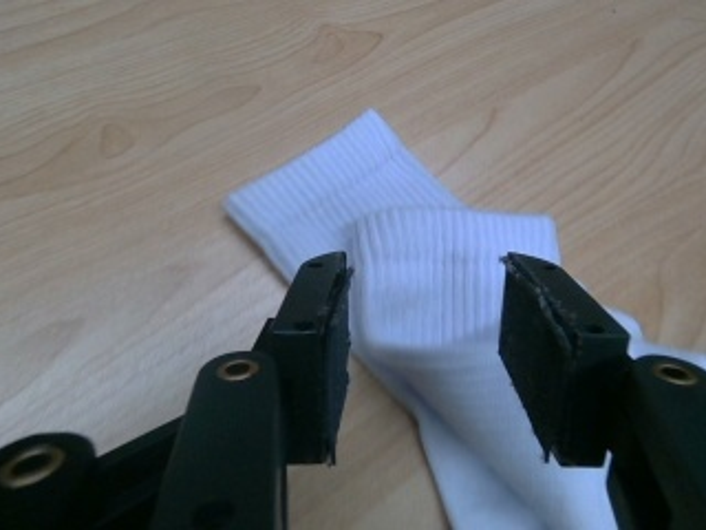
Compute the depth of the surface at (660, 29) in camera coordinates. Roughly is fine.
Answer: 0.26 metres
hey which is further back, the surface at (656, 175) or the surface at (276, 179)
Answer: the surface at (656, 175)
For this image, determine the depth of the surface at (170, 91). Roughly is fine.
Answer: 0.19 metres
